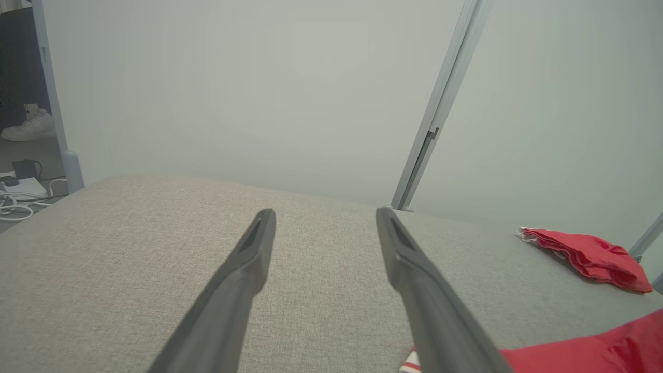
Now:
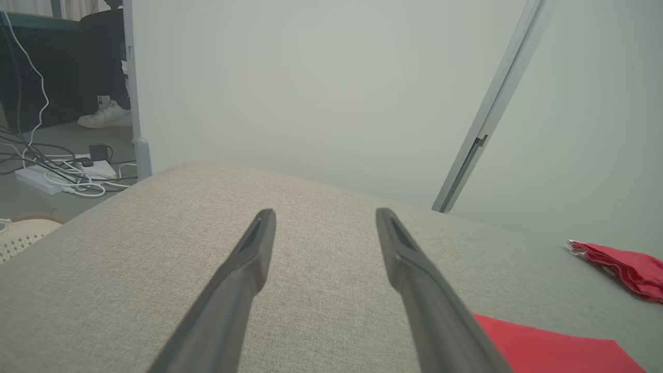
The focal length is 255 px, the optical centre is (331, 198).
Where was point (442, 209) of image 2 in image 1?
[400, 206]
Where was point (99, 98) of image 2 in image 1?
[26, 107]
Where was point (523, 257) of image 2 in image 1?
[477, 252]
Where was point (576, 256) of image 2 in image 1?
[528, 243]
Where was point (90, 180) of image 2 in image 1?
[15, 202]
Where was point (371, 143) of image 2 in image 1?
[324, 142]
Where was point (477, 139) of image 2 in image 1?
[429, 132]
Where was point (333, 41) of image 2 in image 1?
[273, 35]
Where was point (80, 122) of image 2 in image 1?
[4, 135]
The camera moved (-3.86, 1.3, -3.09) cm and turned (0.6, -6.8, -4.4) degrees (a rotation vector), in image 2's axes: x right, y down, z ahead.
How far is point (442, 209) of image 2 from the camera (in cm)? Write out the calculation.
Match in image 1: (400, 206)
Lens distortion: small
Without the rotation = (400, 206) rotated by (-0.6, 6.8, 4.4) degrees = (433, 216)
Disparity in x = 433 - 442 = -9 px, too small to triangulate
Estimated depth: about 80.9 cm
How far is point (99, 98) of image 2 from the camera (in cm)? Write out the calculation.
Match in image 1: (26, 107)
Lens distortion: too large to triangulate
Estimated depth: about 153.5 cm
